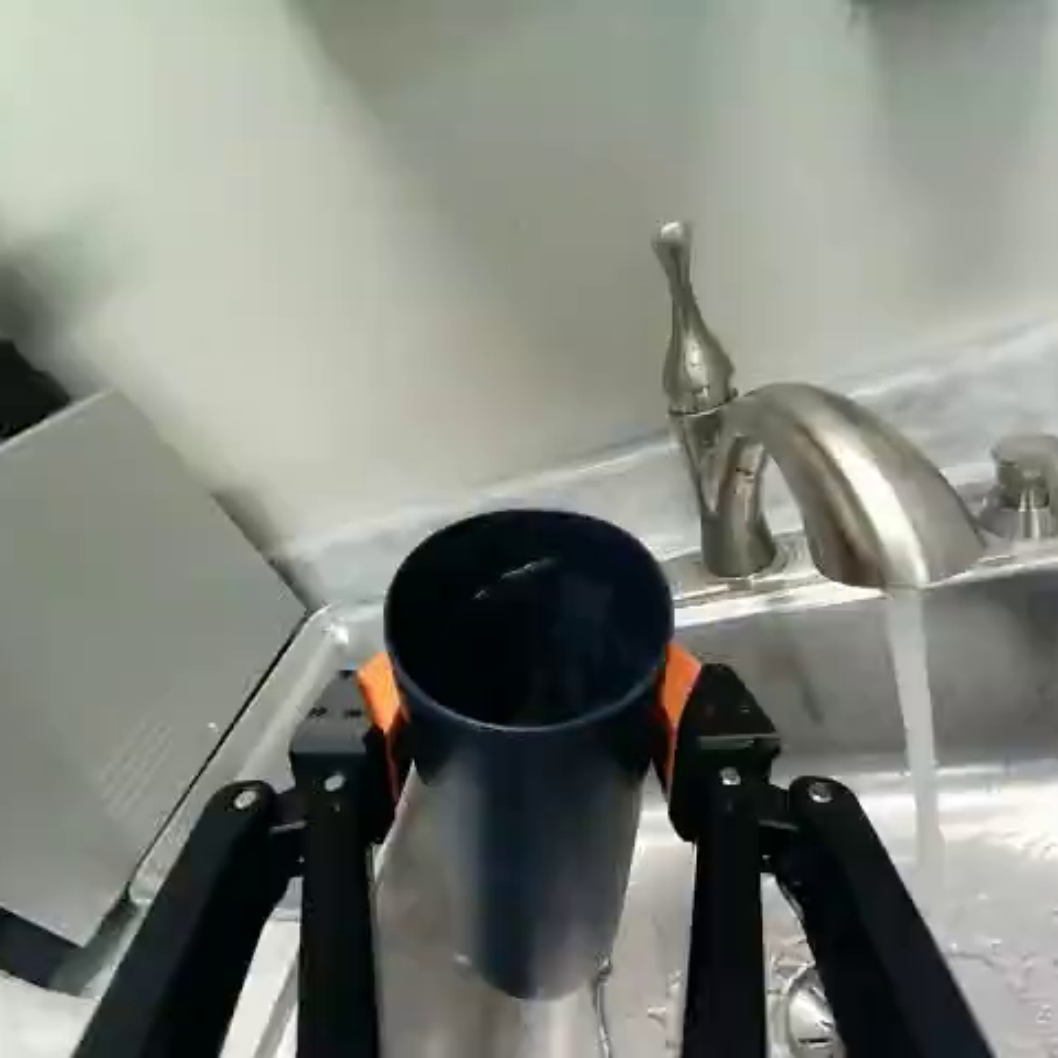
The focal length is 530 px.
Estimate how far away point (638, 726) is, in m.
0.112
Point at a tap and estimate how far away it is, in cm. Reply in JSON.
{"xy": [860, 477], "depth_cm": 18.6}
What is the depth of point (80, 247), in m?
0.472
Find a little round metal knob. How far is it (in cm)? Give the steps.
Position in the image: (1032, 486)
Opposite edges: (1020, 435), (1035, 537)
Span in the image = √((1035 - 1020)² + (537 - 435)²) = 103 px
Physical span ≈ 7.2 cm
Depth = focal length · physical span / span in the image = 530 · 7.2 / 103 = 37.0 cm
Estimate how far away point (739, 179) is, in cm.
37.5
